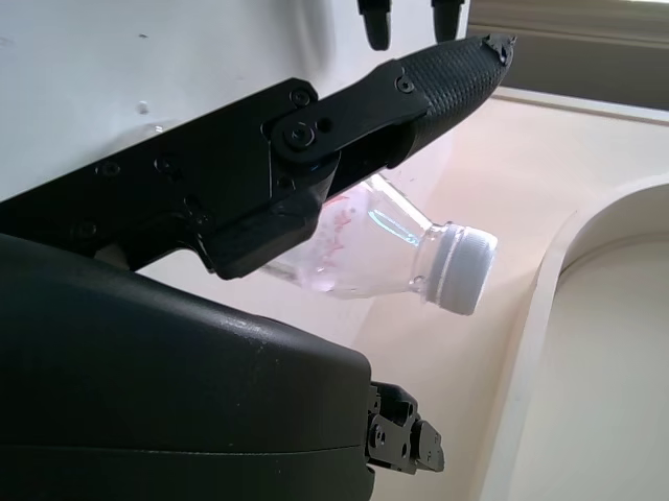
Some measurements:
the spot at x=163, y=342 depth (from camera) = 2 inches
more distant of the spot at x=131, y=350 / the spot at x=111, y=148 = The spot at x=111, y=148
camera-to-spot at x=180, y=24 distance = 8 inches
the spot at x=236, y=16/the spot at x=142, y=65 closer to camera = The spot at x=142, y=65
